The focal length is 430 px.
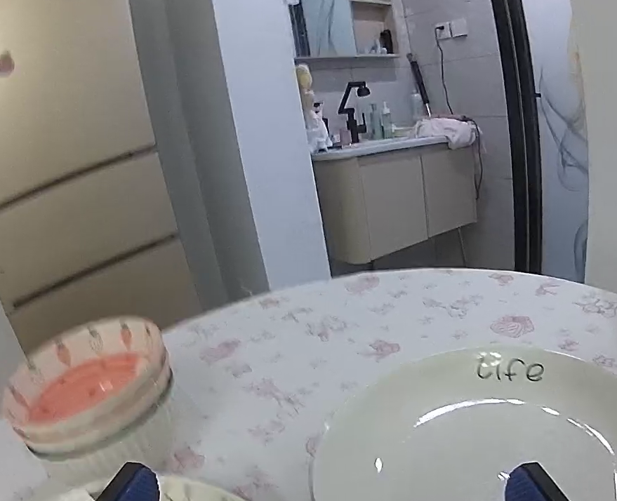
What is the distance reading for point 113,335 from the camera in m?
0.30

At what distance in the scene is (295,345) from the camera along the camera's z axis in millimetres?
403

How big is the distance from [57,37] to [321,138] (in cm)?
96.8

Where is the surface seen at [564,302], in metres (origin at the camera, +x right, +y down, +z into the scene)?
(0.262, 0.042, 0.386)

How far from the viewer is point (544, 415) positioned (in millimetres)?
239

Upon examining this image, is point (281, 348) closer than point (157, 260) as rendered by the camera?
Yes

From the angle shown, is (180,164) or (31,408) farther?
(180,164)

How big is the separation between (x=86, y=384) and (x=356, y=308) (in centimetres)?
28.5

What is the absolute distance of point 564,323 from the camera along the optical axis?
345 mm

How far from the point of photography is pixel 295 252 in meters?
1.43

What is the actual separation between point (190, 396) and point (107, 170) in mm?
836

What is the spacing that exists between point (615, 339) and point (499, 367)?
140mm

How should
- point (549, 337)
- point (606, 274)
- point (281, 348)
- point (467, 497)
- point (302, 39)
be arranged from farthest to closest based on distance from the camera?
point (302, 39) > point (606, 274) > point (281, 348) > point (549, 337) > point (467, 497)

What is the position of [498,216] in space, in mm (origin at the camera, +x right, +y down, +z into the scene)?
(913, -196, 1959)

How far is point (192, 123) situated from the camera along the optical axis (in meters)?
1.55

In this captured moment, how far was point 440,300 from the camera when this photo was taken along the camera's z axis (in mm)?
438

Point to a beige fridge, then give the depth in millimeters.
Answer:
[51, 149], 912 millimeters

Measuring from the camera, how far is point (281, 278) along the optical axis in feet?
4.64

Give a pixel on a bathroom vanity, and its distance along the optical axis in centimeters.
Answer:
[395,198], 159.8 centimeters
